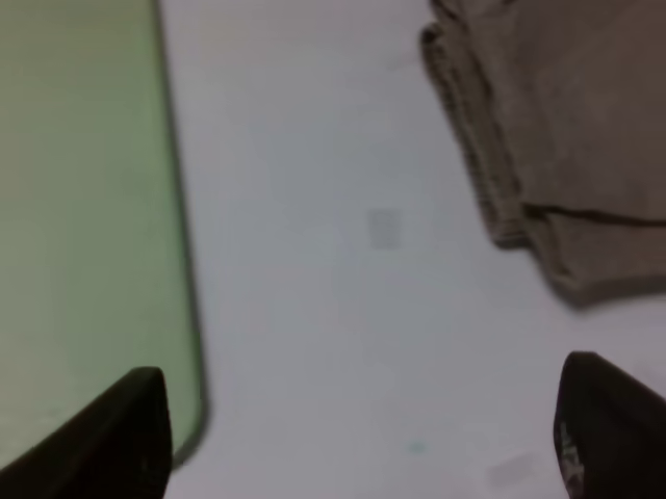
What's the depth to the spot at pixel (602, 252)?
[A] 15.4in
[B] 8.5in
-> [A] 15.4in
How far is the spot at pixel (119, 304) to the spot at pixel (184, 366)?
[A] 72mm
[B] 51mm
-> [B] 51mm
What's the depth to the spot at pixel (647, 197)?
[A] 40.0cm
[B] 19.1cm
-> [A] 40.0cm
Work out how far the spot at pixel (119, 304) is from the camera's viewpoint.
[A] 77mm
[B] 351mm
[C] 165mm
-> [B] 351mm
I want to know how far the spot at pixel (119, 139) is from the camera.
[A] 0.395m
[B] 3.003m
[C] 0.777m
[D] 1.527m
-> [A] 0.395m
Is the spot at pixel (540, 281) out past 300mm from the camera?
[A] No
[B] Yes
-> [B] Yes
